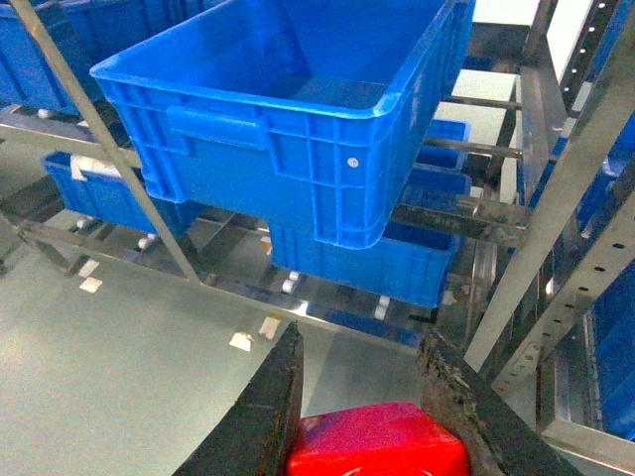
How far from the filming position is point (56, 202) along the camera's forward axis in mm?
1247

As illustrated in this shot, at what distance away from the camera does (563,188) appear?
0.42 meters

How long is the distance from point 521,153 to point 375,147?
45.6 centimetres

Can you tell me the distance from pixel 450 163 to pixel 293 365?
1166 mm

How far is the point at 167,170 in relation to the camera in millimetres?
464

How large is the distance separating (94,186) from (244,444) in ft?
3.83

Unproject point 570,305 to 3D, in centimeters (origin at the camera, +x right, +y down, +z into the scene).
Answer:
(37.8, 8.8, 60.5)

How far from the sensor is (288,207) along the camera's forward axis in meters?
0.44

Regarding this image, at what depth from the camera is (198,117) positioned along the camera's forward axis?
37.5 cm

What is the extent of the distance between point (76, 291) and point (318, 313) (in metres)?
0.91

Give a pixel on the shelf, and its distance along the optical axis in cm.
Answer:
(584,178), 39.9 cm

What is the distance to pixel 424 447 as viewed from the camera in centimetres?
7.2

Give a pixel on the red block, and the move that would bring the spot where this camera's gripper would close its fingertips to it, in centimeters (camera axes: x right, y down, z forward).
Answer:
(377, 440), offset (0.1, 1.1, -3.1)

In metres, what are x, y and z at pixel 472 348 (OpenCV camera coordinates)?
(0.282, 0.189, 0.747)

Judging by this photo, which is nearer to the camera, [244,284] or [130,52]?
[130,52]

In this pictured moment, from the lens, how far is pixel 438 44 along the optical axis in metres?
0.49

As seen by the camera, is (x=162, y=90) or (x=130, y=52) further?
(x=130, y=52)

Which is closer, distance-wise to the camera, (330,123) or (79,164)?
(330,123)

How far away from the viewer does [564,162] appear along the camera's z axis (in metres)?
0.39
